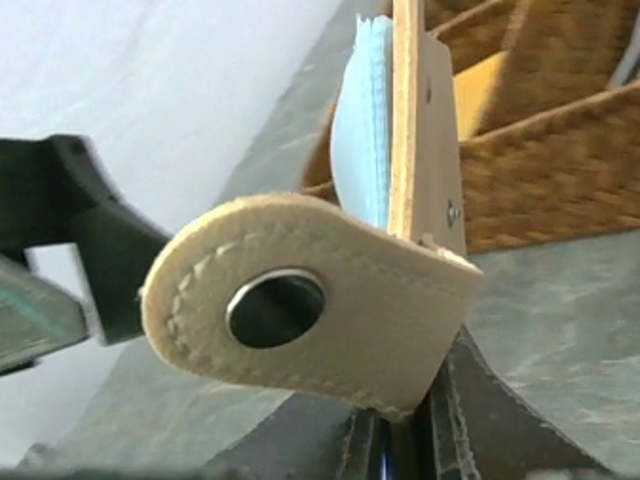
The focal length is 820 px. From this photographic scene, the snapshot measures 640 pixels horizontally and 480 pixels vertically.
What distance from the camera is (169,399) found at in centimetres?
65.9

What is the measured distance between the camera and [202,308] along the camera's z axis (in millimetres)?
77

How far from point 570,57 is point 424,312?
0.325m

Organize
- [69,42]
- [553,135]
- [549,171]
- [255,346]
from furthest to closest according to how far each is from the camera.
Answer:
[69,42]
[549,171]
[553,135]
[255,346]

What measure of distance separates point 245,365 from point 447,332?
0.97 inches

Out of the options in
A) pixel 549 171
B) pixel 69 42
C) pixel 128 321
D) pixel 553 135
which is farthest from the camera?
pixel 69 42

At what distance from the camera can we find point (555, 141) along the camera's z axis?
0.315 metres

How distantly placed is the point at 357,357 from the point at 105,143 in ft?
2.694

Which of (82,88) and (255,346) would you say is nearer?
(255,346)

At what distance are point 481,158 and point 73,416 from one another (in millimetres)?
663

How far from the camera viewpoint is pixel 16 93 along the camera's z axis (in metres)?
0.832

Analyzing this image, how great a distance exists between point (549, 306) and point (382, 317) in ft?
0.967

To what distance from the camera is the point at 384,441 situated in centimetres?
9.5

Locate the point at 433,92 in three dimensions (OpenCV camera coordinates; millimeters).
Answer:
(17, -22, 120)

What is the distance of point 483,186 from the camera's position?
365 mm

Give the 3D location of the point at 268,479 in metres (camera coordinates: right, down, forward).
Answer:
(-0.004, 0.022, 0.076)

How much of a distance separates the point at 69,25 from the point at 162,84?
0.347 ft

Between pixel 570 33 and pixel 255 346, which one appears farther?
pixel 570 33

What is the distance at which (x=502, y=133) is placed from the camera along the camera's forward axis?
32.6cm

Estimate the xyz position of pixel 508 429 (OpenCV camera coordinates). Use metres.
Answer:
(0.020, 0.020, 0.087)

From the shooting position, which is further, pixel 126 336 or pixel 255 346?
pixel 126 336

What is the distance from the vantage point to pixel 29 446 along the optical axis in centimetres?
86.9

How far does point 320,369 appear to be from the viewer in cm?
8.8
